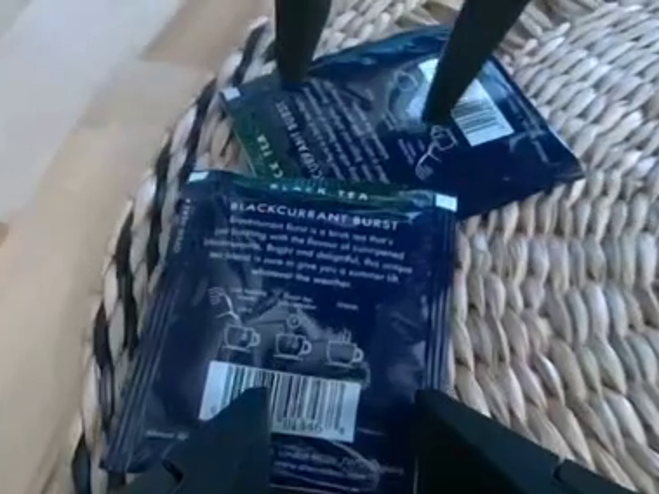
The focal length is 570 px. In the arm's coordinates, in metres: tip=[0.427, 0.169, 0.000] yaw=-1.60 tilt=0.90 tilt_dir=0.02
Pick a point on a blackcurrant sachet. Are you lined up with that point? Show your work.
Blackcurrant sachet: at (296, 296)
Going straight down, the gripper lands at: (351, 411)
Gap right in the picture ≈ -0.010 m
Gap up in the picture ≈ 0.024 m
Picture right, in the arm's axes = (cos(yaw), sin(yaw)) = (cos(-1.60), sin(-1.60)) = (-0.029, -1.000)
Picture up, in the arm's axes = (-sin(yaw), cos(yaw)) = (1.000, -0.029)
Move = gap right · picture right + gap up · picture up = -0.010 · (-0.029, -1.000) + 0.024 · (1.000, -0.029) = (0.024, 0.009) m
Target = tip + move = (0.427, 0.169) + (0.024, 0.009) = (0.451, 0.178) m
Distance to move = √(0.024² + 0.009²) = 0.026 m
Lined up (within 0.02 m)? 0.026 ≥ 0.02, so no
